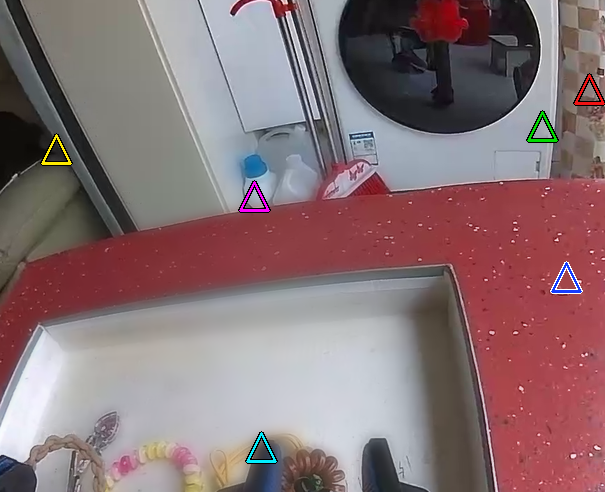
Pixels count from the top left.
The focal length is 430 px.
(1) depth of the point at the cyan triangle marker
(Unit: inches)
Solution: 4.1 inches.
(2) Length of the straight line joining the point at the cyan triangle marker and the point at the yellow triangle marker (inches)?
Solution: 48.4 inches.
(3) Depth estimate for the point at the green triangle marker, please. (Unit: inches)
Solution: 40.4 inches.
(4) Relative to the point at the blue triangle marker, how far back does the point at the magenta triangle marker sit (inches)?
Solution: 35.5 inches.
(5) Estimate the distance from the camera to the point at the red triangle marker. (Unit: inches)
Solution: 37.4 inches.
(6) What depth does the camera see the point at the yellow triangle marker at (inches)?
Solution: 41.9 inches.
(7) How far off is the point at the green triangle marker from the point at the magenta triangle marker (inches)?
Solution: 31.9 inches.
